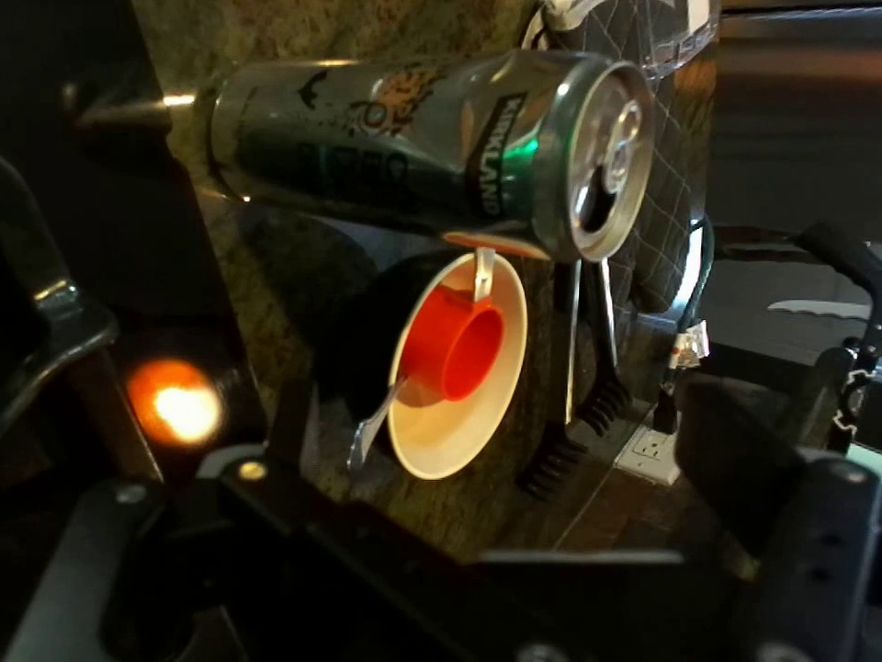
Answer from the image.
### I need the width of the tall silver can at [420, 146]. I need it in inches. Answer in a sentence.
The tall silver can at [420, 146] is approximately 2.1 in in width.

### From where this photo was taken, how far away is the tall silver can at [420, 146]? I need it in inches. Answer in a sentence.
Seen from the camera, the tall silver can at [420, 146] lies at a depth of 7.7 in.

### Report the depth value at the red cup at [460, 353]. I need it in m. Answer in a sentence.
The z-distance from the camera to the red cup at [460, 353] is 0.336 m.

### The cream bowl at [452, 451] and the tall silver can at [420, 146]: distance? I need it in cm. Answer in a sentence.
The estimated distance from the tall silver can at [420, 146] to the cream bowl at [452, 451] is 18.7 cm.

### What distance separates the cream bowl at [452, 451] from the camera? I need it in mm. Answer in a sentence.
Measured from the camera, the cream bowl at [452, 451] is 340 mm away.

